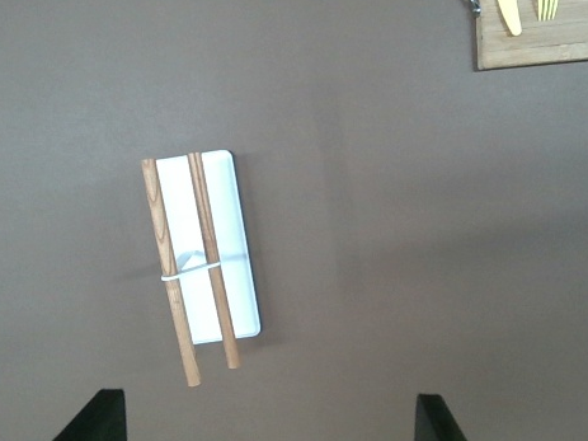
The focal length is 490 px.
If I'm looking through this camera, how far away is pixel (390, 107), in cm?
60.5 cm.
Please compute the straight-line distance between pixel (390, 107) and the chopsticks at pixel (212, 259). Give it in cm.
28.4 cm.
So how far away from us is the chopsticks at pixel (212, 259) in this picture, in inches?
20.8 in.
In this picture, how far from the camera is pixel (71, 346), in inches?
25.4 in.
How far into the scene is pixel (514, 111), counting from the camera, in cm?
60.6 cm.
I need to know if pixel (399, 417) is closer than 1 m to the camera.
Yes.
